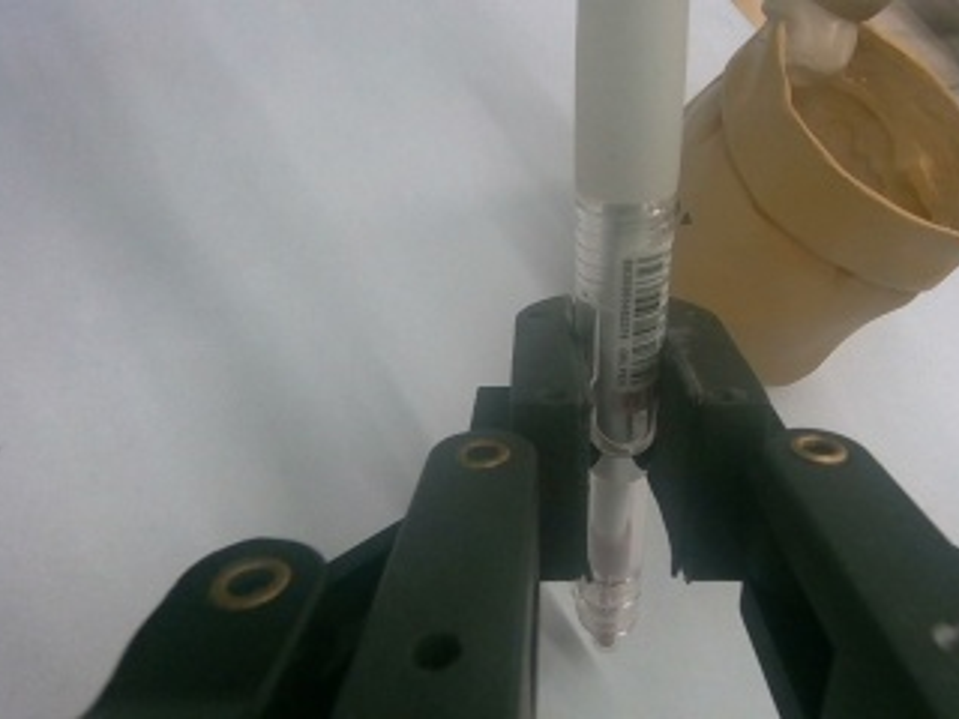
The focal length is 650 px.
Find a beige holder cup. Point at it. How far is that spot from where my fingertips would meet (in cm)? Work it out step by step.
Where the fingertips would meet: pixel (616, 409), depth ≈ 11.2 cm
Beige holder cup: pixel (843, 202), depth ≈ 13.0 cm
Forward = object depth - fingertip depth = 13.0 - 11.2 = 1.8 cm
Right of the fingertips ≈ 4.7 cm
Down from the fingertips ≈ -4.0 cm
Straight-line distance = √(forward² + right² + down²) = √(1.8² + 4.7² + (-4.0)²) = 6.4 cm
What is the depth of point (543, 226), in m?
0.20
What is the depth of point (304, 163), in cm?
16.9
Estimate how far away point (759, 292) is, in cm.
15.4
